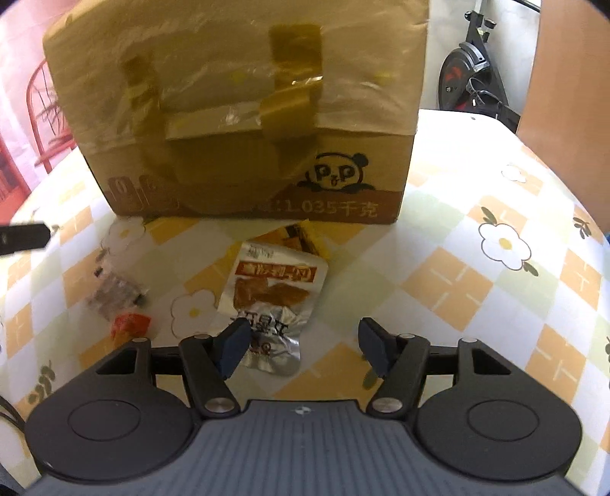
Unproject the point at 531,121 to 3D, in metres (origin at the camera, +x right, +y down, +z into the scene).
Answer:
(0.411, -0.239, 0.347)

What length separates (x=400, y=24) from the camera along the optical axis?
109 millimetres

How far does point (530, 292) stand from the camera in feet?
0.560

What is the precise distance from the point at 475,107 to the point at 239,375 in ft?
3.197

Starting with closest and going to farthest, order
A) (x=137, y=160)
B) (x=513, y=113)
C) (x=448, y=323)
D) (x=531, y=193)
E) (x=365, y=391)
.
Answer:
1. (x=365, y=391)
2. (x=448, y=323)
3. (x=137, y=160)
4. (x=531, y=193)
5. (x=513, y=113)

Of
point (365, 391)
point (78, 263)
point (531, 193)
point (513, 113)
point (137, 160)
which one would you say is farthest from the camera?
point (513, 113)

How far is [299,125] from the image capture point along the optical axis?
5.74 inches

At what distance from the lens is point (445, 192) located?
0.832 feet

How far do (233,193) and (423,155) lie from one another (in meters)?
0.226

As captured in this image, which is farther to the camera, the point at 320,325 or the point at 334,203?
the point at 334,203

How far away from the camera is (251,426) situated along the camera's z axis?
0.162 feet

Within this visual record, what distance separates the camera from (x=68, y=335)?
0.174 meters

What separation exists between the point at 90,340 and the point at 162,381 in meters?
0.090

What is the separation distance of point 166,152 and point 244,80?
3.19 inches

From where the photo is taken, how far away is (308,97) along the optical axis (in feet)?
0.433

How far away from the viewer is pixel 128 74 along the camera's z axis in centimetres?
14.2

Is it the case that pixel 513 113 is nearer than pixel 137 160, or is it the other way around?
pixel 137 160

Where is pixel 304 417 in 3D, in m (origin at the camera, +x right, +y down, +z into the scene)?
(0.000, 0.035, 0.053)

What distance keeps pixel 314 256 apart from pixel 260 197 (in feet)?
0.197

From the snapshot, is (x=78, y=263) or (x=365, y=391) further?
(x=78, y=263)

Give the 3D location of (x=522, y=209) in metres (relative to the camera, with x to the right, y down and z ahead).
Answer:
(0.231, -0.046, 0.232)

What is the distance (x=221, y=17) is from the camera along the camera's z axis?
0.115 meters

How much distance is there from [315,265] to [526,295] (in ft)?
0.555
